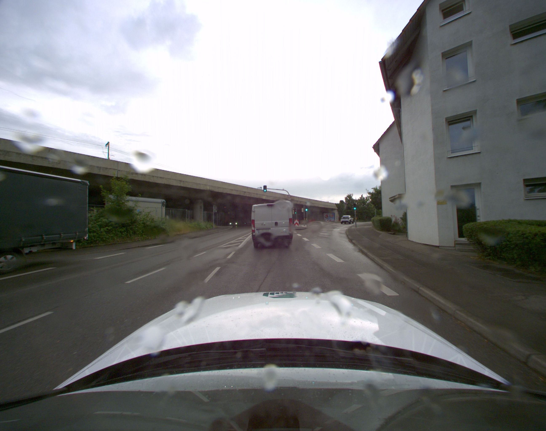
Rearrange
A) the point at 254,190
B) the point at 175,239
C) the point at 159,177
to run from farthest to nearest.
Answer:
the point at 254,190, the point at 159,177, the point at 175,239

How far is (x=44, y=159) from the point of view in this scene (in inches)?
719

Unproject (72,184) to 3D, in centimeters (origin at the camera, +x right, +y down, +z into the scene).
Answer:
(-813, -115, 813)

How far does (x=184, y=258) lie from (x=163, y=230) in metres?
10.4

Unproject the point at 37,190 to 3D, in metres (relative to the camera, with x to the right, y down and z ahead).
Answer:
(-8.14, -0.78, 6.96)

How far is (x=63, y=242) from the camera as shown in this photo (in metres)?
8.34

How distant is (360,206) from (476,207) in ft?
235

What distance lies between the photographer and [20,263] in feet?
21.7

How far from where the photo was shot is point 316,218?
6781cm

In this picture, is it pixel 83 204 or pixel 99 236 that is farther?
pixel 99 236

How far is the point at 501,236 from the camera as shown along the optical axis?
206 inches

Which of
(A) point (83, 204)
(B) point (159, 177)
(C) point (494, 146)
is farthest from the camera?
(B) point (159, 177)

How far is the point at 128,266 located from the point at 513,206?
13.3 m

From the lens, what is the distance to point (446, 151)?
819 cm

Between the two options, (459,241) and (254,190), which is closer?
(459,241)

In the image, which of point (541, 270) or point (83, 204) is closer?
point (541, 270)

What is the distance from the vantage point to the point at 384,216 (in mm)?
17724

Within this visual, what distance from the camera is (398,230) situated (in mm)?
17133

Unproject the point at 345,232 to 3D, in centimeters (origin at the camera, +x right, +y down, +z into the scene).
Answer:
(650, 165, 1932)

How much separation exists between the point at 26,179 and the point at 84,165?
17850mm

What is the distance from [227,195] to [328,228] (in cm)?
1957

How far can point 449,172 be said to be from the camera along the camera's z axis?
8092mm

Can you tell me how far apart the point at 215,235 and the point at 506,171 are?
18.2 meters
